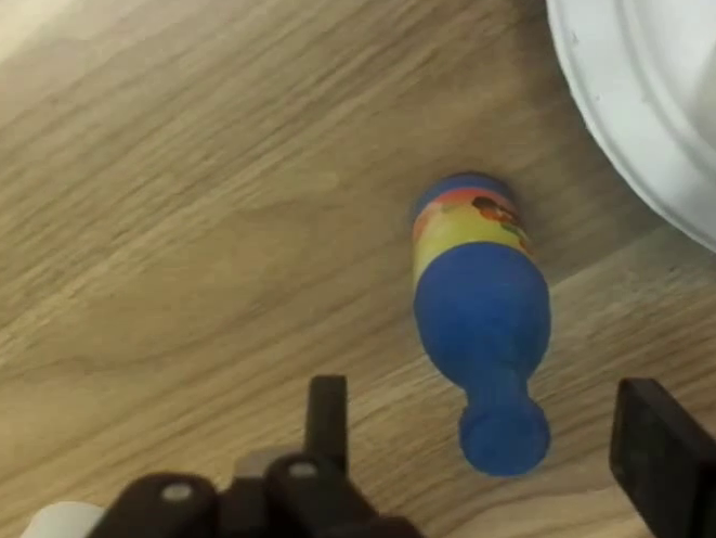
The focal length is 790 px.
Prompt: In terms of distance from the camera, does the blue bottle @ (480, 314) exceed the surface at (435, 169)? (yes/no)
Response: no

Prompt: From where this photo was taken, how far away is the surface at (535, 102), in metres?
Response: About 0.230 m.

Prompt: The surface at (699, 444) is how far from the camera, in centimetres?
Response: It's about 13.3 cm away.

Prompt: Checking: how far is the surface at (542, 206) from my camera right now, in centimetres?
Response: 24.4 cm from the camera.

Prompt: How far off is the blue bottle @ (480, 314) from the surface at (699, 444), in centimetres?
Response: About 5.5 cm, straight-line.

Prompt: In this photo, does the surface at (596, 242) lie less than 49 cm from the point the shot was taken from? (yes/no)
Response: yes

